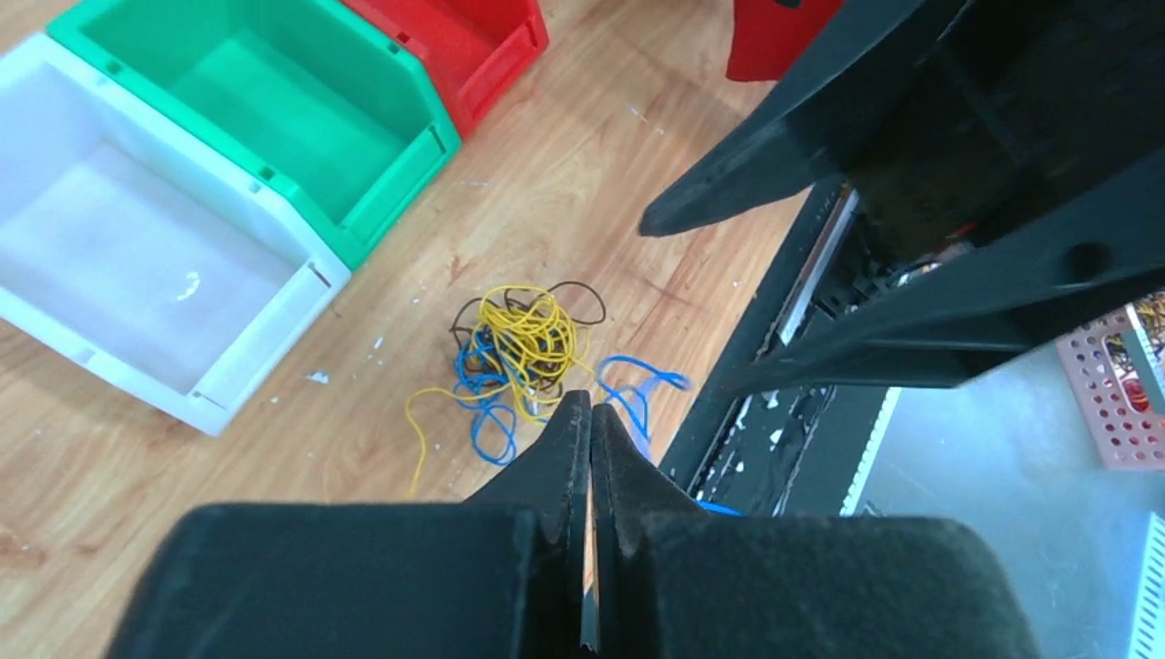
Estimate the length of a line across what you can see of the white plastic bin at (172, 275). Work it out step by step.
True size ≈ 12.2 cm
Edge pixels: (53, 348), (195, 139)
Apparent size = √((195 − 53)² + (348 − 139)²) = 253 px
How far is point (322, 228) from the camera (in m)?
0.339
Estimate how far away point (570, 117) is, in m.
0.487
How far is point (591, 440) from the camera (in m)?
0.113
